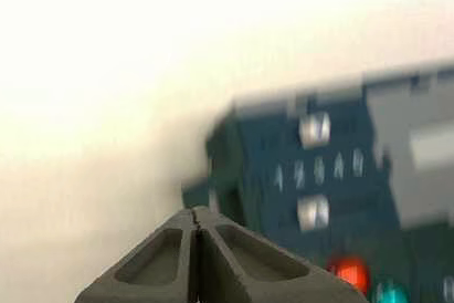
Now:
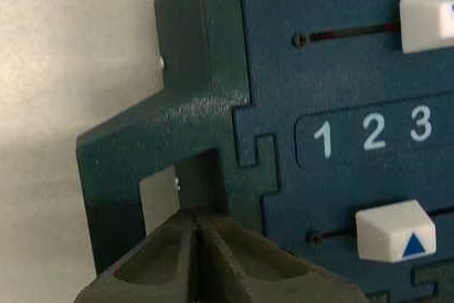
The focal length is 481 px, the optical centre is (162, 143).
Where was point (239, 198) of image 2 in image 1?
[248, 207]
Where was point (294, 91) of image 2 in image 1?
[264, 164]
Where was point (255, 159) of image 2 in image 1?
[252, 191]
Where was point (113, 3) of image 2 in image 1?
[186, 148]
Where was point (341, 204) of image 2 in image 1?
[291, 209]
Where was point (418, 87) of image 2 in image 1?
[314, 161]
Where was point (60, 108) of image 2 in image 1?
[163, 198]
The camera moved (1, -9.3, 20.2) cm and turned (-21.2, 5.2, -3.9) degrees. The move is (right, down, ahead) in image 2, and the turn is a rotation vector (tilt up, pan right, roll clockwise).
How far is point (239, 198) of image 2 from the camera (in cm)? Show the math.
In image 1: (248, 207)
Lens distortion: small
Corrected for the turn = (248, 207) rotated by (21.2, -5.2, 3.9) degrees = (206, 31)
Disparity in y = 31 − 198 = -167 px
Pixels from centre = 31 − 143 = -112 px
Depth = (focal length × move down − pixels from centre × move ahead) / disparity = (481 × (-9.3) − (-112) × 20.2) / (-167) = (-4473.3 − (-2262.4)) / (-167) = -2210.9 / (-167) = 13.2 cm
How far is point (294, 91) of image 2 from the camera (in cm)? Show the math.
In image 1: (264, 164)
Lens distortion: small
Corrected for the turn = (264, 164) rotated by (21.2, -5.2, 3.9) degrees = (227, -13)
Disparity in y = -13 − 91 = -104 px
Pixels from centre = -13 − 143 = -156 px
Depth = (focal length × move down − pixels from centre × move ahead) / disparity = (481 × (-9.3) − (-156) × 20.2) / (-104) = (-4473.3 − (-3151.2)) / (-104) = -1322.1 / (-104) = 12.7 cm
